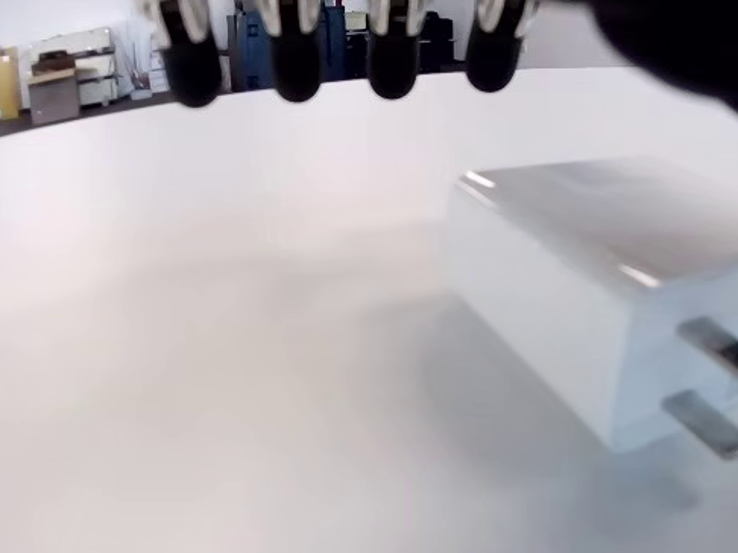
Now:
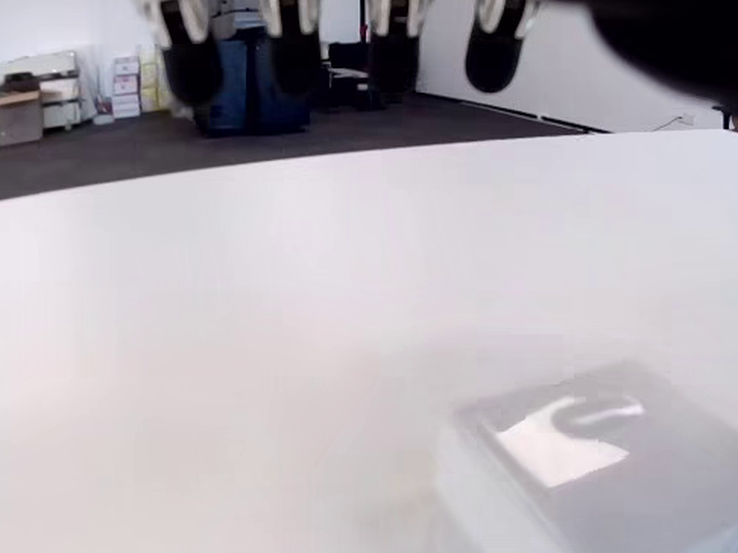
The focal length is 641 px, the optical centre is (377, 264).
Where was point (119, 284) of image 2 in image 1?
[143, 169]
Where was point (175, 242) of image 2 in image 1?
[202, 139]
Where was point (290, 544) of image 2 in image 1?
[288, 331]
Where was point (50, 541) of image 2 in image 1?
[36, 346]
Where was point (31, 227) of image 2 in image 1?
[60, 143]
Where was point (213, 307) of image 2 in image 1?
[235, 176]
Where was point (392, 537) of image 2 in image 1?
[400, 324]
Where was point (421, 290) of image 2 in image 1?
[444, 159]
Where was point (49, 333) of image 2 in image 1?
[69, 206]
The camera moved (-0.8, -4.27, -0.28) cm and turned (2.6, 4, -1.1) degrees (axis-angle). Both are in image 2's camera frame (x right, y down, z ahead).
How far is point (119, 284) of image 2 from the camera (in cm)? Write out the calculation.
Same point in image 1: (143, 169)
Lens distortion: too large to triangulate
Depth: about 27.0 cm
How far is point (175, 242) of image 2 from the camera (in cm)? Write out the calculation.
Same point in image 1: (202, 139)
Lens distortion: too large to triangulate
Depth: about 32.7 cm
